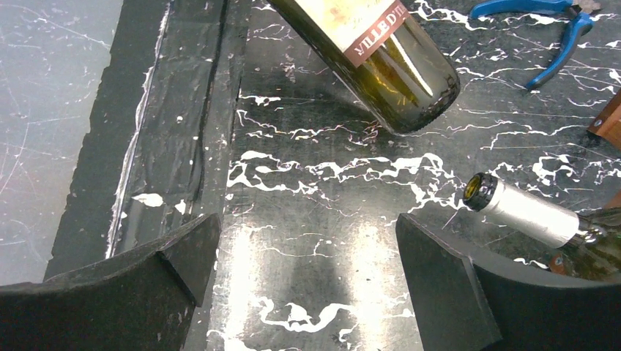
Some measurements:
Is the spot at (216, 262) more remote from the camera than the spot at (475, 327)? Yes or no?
Yes.
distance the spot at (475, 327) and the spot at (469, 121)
About 30.2 cm.
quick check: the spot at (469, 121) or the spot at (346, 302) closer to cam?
The spot at (346, 302).
